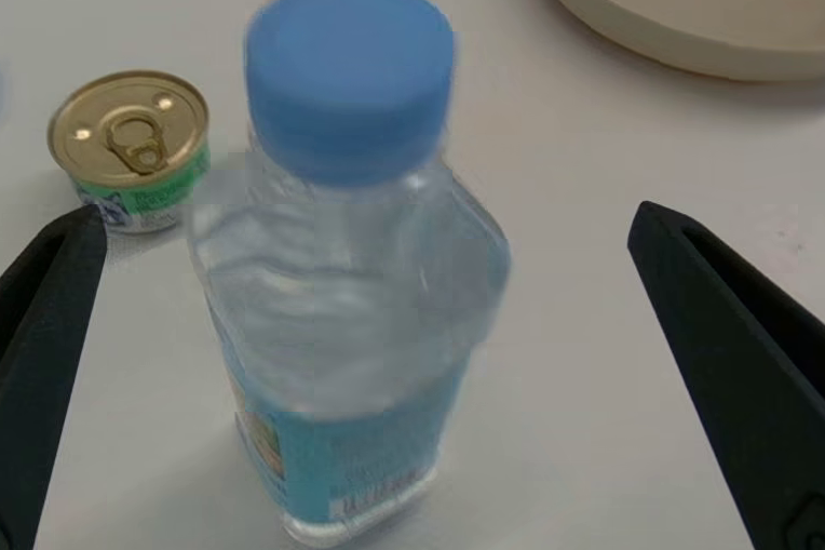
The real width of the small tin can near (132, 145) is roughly 6.6 cm.
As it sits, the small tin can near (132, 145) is 3.5 cm tall.
